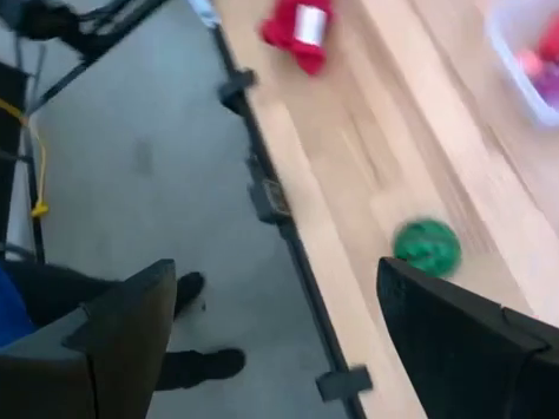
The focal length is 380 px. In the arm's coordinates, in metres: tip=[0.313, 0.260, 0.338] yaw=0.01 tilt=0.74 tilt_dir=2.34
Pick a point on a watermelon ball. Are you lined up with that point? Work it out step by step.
Watermelon ball: pixel (427, 243)
Where the gripper would land if it went straight down: (423, 269)
Gap right in the image ≈ 0.010 m
Gap up in the image ≈ 0.024 m
Image right, in the arm's axes = (cos(yaw), sin(yaw)) = (cos(0.01), sin(0.01)) = (1.000, 0.010)
Image up, in the arm's axes = (-sin(yaw), cos(yaw)) = (-0.010, 1.000)
Move = gap right × image right + gap up × image up = 0.010 × (1.000, 0.010) + 0.024 × (-0.010, 1.000) = (0.010, 0.024) m
New position = tip + move = (0.313, 0.260) + (0.010, 0.024) = (0.323, 0.284) m
Length of the move = √(0.010² + 0.024²) = 0.026 m
Lined up (within 0.02 m)? 0.026 ≥ 0.02, so no
